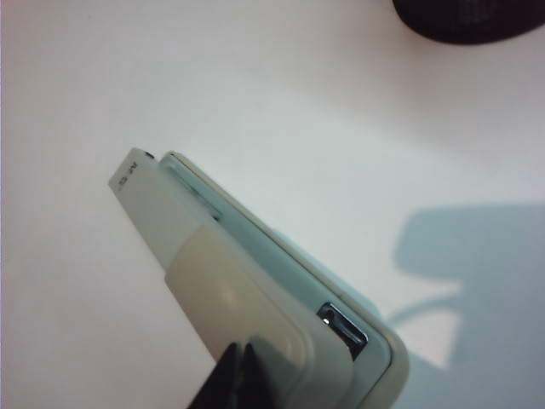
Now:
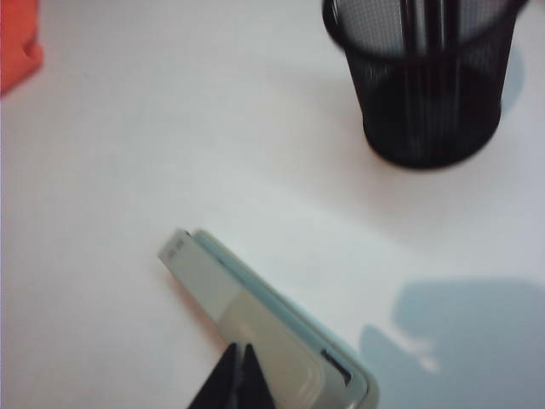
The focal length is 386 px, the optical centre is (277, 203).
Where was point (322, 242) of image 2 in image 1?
[326, 158]
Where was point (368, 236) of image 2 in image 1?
[391, 144]
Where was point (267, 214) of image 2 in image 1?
[254, 127]
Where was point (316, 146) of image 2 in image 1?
[317, 27]
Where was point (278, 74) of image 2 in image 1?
out of view
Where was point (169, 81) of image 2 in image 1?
out of view
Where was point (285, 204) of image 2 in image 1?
[277, 113]
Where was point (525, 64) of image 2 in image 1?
out of view
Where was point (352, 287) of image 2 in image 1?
[369, 217]
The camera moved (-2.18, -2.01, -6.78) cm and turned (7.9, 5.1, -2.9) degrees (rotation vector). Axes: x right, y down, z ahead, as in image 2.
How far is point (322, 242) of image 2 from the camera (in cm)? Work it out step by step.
Same point in image 1: (326, 158)
Lens distortion: small
With the camera's turn undone = (326, 158) rotated by (-7.9, -5.1, 2.9) degrees = (292, 213)
Shift in x = 292 − 322 = -30 px
Pixels from centre = 292 − 277 = 15 px
Depth = (focal length × move right − pixels from centre × move ahead) ÷ shift = (386 × (-2.18) − 15 × (-6.78)) ÷ (-30) = (-841.48 − (-101.7)) ÷ (-30) = -739.78 ÷ (-30) = 24.7 cm
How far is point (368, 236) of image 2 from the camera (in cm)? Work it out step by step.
Same point in image 1: (391, 144)
Lens distortion: small
With the camera's turn undone = (391, 144) rotated by (-7.9, -5.1, 2.9) degrees = (355, 203)
Shift in y = 203 − 236 = -33 px
Pixels from centre = 203 − 203 = 0 px
Depth = (focal length × move down − pixels from centre × move ahead) ÷ shift = (386 × (-2.01) − 0 × (-6.78)) ÷ (-33) = (-775.86 − 0) ÷ (-33) = -775.86 ÷ (-33) = 23.5 cm
